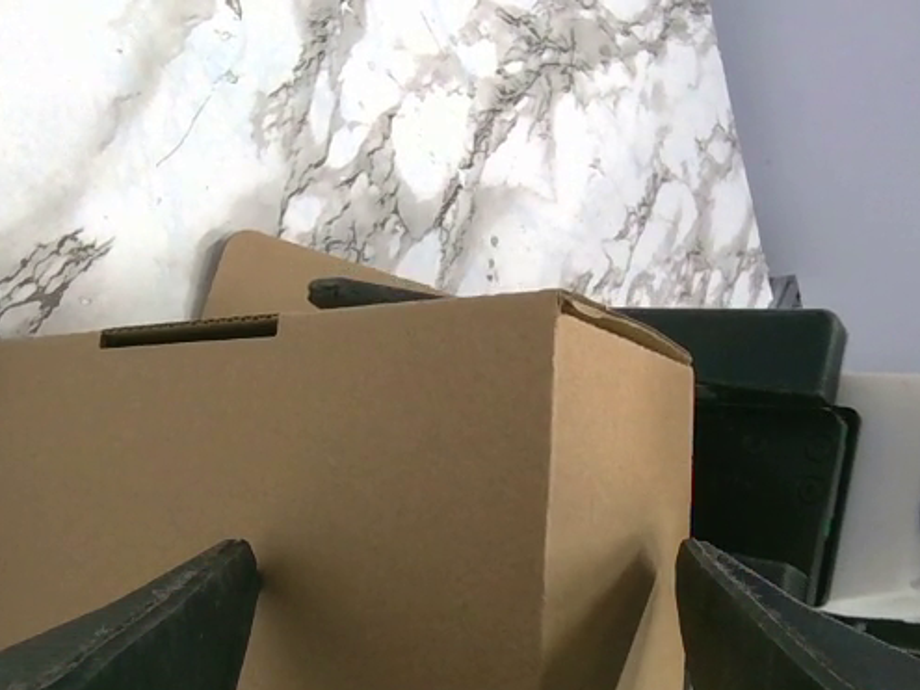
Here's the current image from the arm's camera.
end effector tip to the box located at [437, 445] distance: 0.028 meters
